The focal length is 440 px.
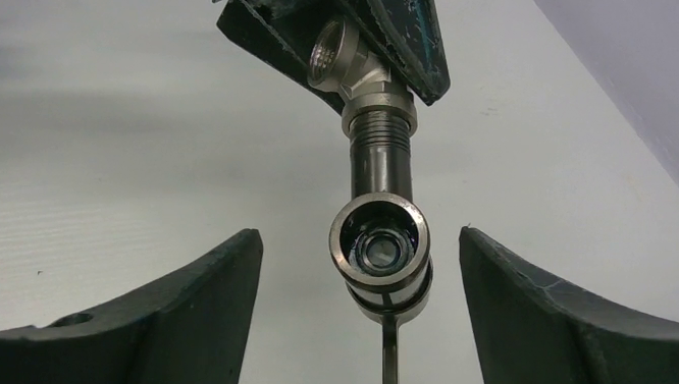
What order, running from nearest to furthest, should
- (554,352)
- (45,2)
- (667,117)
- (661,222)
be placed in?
(554,352) → (45,2) → (661,222) → (667,117)

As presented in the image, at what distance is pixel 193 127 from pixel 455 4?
42.3cm

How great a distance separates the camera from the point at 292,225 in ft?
1.08

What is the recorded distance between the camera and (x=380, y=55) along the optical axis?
0.469 ft

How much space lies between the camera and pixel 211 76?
0.39 metres

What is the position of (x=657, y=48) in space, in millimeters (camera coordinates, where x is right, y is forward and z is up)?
(422, 556, 191)

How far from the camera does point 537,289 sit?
0.09m

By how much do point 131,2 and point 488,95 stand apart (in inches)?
14.93

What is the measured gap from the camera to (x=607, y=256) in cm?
41.8

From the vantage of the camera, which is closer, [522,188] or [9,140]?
[9,140]

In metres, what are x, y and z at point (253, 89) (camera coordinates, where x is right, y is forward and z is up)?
(-0.075, 0.392, 0.091)

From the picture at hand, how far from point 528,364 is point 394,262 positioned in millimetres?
41

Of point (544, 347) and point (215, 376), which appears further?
point (215, 376)

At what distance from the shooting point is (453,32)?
1.817ft

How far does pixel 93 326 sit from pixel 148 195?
0.838 ft

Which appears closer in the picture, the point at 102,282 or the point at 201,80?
the point at 102,282

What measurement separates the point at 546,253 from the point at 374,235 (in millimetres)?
334

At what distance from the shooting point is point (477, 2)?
0.62 metres

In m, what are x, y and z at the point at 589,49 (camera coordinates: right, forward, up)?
(0.377, 0.637, 0.215)

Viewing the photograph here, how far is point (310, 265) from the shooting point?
0.32m

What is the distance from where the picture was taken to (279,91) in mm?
401

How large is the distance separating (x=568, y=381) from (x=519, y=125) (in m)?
0.46

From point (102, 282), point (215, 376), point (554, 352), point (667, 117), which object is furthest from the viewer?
point (667, 117)
